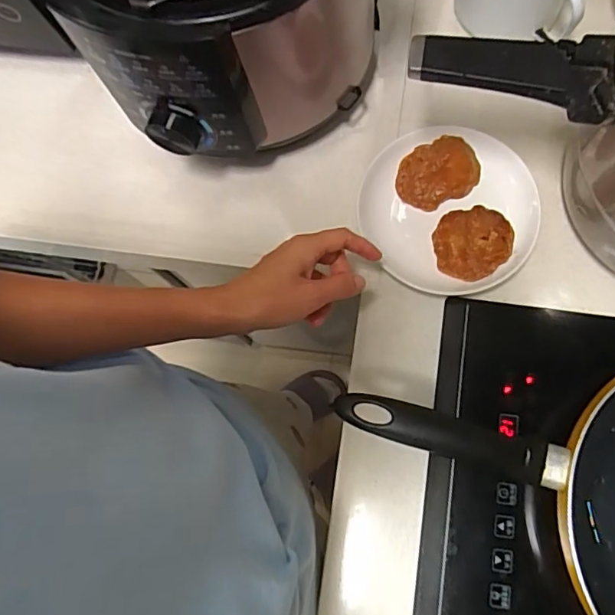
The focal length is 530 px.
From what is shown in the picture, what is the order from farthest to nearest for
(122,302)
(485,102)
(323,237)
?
(485,102) → (323,237) → (122,302)

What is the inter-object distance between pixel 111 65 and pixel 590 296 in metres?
0.45

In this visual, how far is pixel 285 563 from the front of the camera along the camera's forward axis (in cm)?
35.1

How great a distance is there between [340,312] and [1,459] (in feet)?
3.35

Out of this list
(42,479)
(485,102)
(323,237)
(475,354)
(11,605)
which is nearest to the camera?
(11,605)

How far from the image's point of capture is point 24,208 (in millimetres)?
581

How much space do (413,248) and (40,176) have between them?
15.50 inches

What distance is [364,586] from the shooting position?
45.3 centimetres

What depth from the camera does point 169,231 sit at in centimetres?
56.2

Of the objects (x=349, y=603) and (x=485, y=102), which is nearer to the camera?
(x=349, y=603)

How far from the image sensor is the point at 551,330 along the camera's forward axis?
47.3 cm

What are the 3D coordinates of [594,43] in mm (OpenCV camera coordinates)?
(209, -192, 358)

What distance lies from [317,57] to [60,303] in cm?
41.6

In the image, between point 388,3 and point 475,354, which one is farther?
point 388,3

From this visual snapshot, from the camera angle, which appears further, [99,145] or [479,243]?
[99,145]

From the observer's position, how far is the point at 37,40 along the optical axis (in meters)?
0.57

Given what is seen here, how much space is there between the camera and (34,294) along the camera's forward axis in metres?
0.37

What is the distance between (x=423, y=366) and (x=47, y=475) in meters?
0.34

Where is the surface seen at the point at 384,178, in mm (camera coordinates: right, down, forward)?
(80, -130, 524)

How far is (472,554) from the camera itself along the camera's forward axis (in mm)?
435

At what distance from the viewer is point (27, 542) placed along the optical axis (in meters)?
0.20

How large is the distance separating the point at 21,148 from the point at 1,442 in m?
0.48

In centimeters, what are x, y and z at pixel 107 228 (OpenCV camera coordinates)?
(-19.7, -8.0, 56.6)
